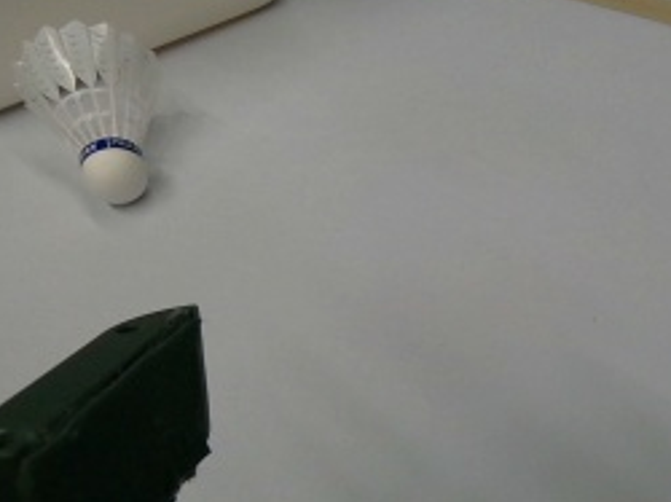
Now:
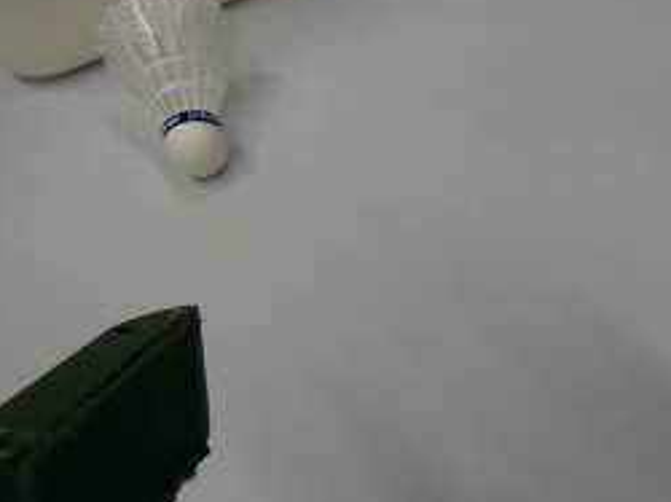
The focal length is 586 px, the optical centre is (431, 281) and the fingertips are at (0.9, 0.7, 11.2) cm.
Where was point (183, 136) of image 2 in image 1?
[100, 162]
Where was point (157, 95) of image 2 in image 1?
[74, 125]
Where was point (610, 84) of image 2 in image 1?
[527, 110]
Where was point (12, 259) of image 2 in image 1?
out of view
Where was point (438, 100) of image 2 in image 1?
[361, 128]
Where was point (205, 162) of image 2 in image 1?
[124, 188]
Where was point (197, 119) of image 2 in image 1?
[115, 146]
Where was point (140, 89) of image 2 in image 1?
[58, 122]
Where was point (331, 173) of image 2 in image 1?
[254, 195]
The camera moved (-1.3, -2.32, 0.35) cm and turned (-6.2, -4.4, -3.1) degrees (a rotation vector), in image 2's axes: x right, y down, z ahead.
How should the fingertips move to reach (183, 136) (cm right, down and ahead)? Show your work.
Same point in image 1: (100, 162)
Lens distortion: small
Corrected for the turn = (100, 162) rotated by (6.2, 4.4, 3.1) degrees = (157, 84)
Parallax in y = 84 − 136 = -52 px
Pixels from centre = 84 − 281 = -197 px
Depth = (focal length × move down − pixels from centre × move ahead) ÷ parallax = (586 × (-2.32) − (-197) × 0.35) ÷ (-52) = (-1359.52 − (-68.95)) ÷ (-52) = -1290.57 ÷ (-52) = 24.8 cm
Right of the camera = (x − centre x) × depth ÷ focal length = (183 − 431) × 24.8 ÷ 586 = -10.5 cm
Down from the camera = (y − centre y) × depth ÷ focal length = (136 − 281) × 24.8 ÷ 586 = -6.1 cm
Offset = (right, down, depth) − fingertips = (-10.5, -6.1, 24.8) − (0.9, 0.7, 11.2) = (-11.4, -6.8, 13.6) cm
Is that point where the fingertips would close? no
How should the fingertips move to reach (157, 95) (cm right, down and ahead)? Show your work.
Same point in image 1: (74, 125)
Lens distortion: small
Corrected for the turn = (74, 125) rotated by (6.2, 4.4, 3.1) degrees = (132, 45)
Parallax in y = 45 − 95 = -50 px
Pixels from centre = 45 − 281 = -236 px
Depth = (focal length × move down − pixels from centre × move ahead) ÷ parallax = (586 × (-2.32) − (-236) × 0.35) ÷ (-50) = (-1359.52 − (-82.6)) ÷ (-50) = -1276.92 ÷ (-50) = 25.5 cm
Right of the camera = (x − centre x) × depth ÷ focal length = (157 − 431) × 25.5 ÷ 586 = -11.9 cm
Down from the camera = (y − centre y) × depth ÷ focal length = (95 − 281) × 25.5 ÷ 586 = -8.1 cm
Offset = (right, down, depth) − fingertips = (-11.9, -8.1, 25.5) − (0.9, 0.7, 11.2) = (-12.8, -8.8, 14.3) cm
Is that point where the fingertips would close? no
